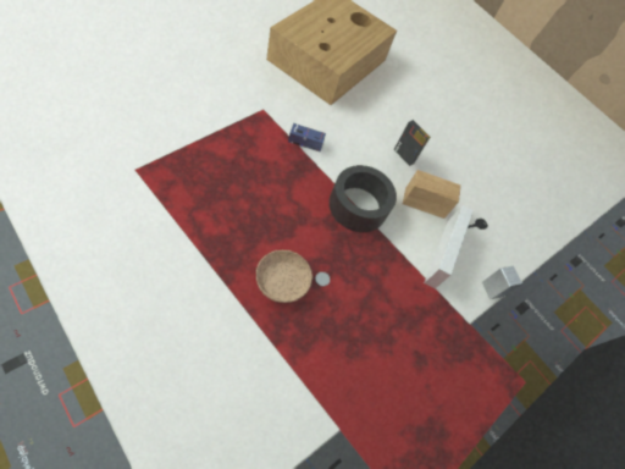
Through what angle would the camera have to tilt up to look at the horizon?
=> 59°
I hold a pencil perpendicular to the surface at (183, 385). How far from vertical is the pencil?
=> 0°
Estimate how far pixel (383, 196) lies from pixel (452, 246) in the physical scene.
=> 14.2 cm
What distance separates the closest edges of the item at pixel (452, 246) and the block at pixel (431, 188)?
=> 0.7 cm
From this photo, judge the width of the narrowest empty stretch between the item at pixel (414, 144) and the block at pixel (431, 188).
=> 5.4 cm
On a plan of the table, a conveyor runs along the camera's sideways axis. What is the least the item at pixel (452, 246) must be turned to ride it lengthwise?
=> 64°
